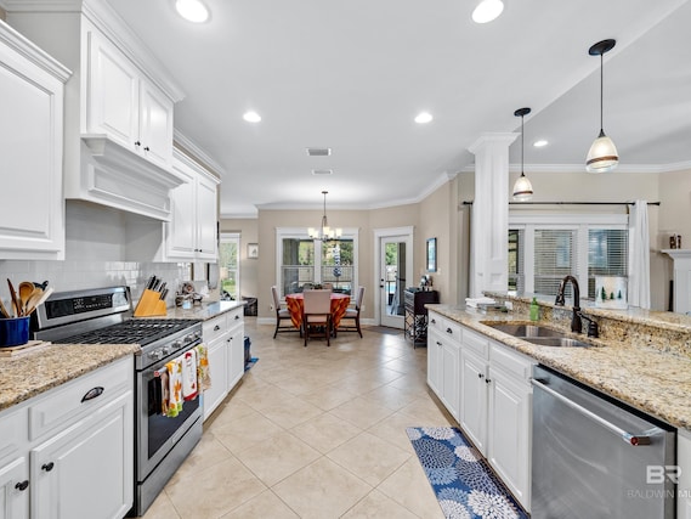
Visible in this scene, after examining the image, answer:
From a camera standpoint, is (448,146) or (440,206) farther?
(440,206)

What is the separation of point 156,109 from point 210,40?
0.65m

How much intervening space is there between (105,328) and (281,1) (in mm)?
2211

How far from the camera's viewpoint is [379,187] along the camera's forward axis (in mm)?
5390

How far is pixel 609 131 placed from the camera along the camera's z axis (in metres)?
3.28

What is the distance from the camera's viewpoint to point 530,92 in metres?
2.36

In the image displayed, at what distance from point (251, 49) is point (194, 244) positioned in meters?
1.77

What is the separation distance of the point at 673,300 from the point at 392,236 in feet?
14.2

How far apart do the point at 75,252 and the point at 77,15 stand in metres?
1.31

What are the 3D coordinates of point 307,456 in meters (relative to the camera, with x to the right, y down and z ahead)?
(-0.27, 1.38, 2.09)

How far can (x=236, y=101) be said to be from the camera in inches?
96.7

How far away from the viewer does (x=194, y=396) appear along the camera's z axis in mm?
1954

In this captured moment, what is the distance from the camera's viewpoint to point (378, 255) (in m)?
6.69

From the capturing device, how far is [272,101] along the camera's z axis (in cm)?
246

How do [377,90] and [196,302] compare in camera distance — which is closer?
[377,90]

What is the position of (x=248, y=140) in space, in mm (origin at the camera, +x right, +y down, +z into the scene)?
(-1075, -1312, 3249)

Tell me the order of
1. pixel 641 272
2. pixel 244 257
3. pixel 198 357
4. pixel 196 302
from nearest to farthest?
pixel 198 357 < pixel 196 302 < pixel 641 272 < pixel 244 257

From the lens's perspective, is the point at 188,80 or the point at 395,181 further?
the point at 395,181

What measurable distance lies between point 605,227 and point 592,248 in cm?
34

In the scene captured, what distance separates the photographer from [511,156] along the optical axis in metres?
4.07

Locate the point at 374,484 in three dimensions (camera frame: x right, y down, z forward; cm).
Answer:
(18, 138, 183)

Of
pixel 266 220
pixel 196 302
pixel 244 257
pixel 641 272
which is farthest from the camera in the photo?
pixel 244 257

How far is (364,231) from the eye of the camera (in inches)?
269
